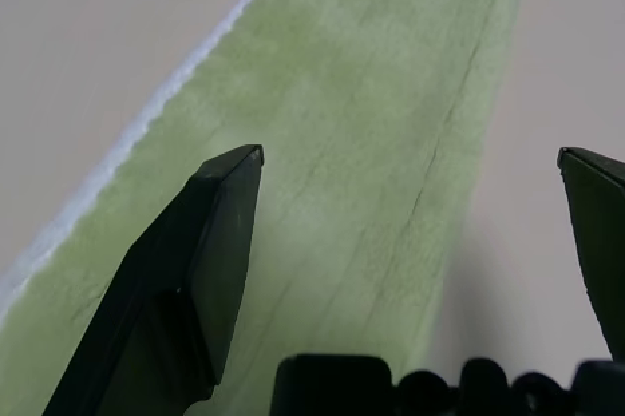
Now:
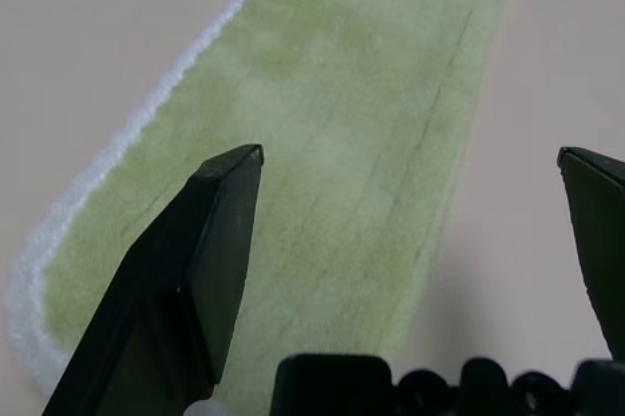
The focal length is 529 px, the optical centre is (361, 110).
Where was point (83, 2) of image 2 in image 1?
[51, 33]
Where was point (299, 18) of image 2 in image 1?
[281, 56]
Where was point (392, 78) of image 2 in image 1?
[383, 132]
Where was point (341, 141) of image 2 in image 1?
[320, 211]
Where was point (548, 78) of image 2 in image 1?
[564, 129]
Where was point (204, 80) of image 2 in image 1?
[171, 133]
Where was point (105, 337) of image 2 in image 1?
on the gripper
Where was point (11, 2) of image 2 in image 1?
out of view
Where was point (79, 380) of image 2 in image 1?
on the gripper
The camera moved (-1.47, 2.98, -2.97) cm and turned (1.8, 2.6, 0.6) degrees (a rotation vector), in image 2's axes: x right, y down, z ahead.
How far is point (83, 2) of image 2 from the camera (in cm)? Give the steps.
In image 1: (51, 33)
Lens distortion: small
With the camera's turn undone = (51, 33) rotated by (-1.8, -2.6, -0.6) degrees = (18, 51)
Shift in x = 18 - 83 = -65 px
Pixels from centre = 18 - 361 = -343 px
Depth = (focal length * move right - pixels from centre * move ahead) / shift = (529 * (-1.47) - (-343) * (-2.97)) / (-65) = (-777.63 - 1018.71) / (-65) = -1796.34 / (-65) = 27.6 cm
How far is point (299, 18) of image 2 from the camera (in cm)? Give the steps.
In image 1: (281, 56)
Lens distortion: small
With the camera's turn undone = (281, 56) rotated by (-1.8, -2.6, -0.6) degrees = (256, 73)
Shift in y = 73 - 18 = 55 px
Pixels from centre = 73 - 110 = -37 px
Depth = (focal length * move down - pixels from centre * move ahead) / shift = (529 * 2.98 - (-37) * (-2.97)) / 55 = (1576.42 - 109.89) / 55 = 1466.53 / 55 = 26.7 cm
